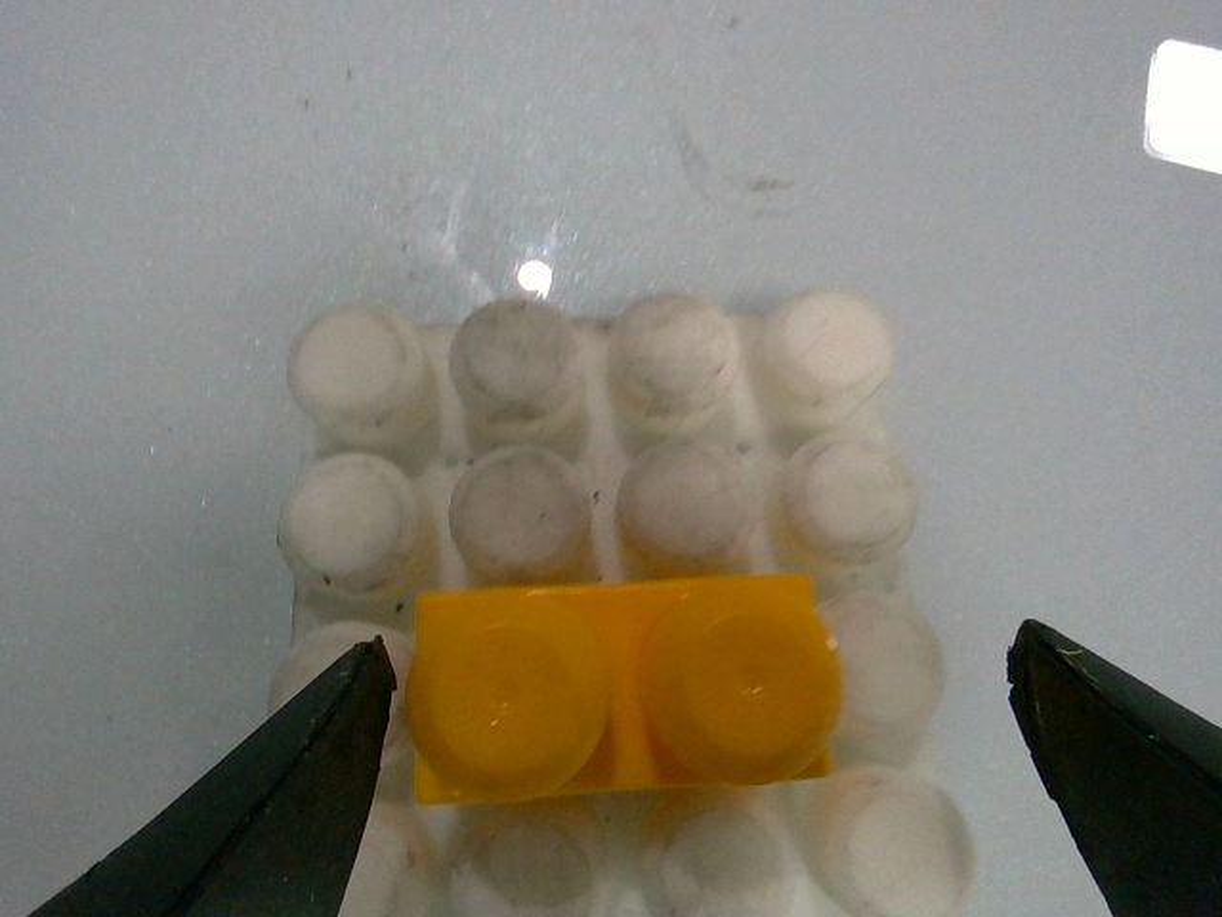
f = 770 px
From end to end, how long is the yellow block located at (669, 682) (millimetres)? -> 59 mm
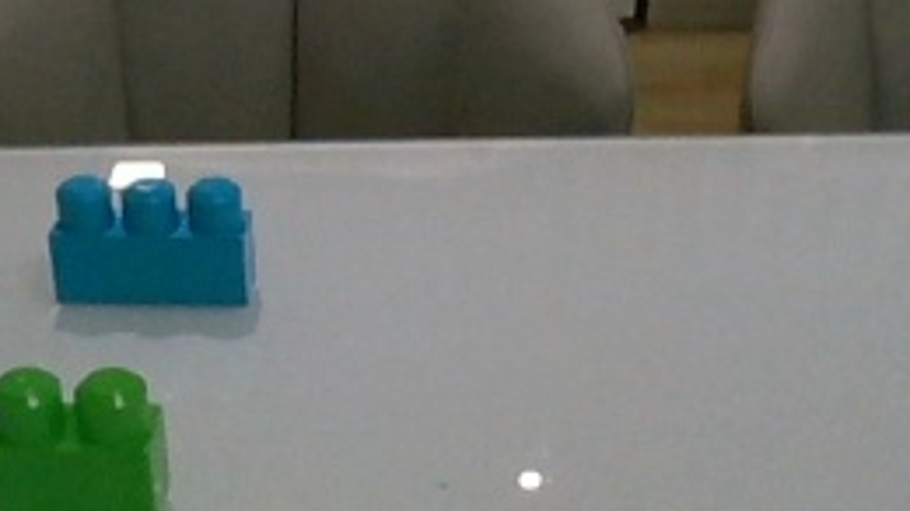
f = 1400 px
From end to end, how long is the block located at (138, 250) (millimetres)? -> 101 mm
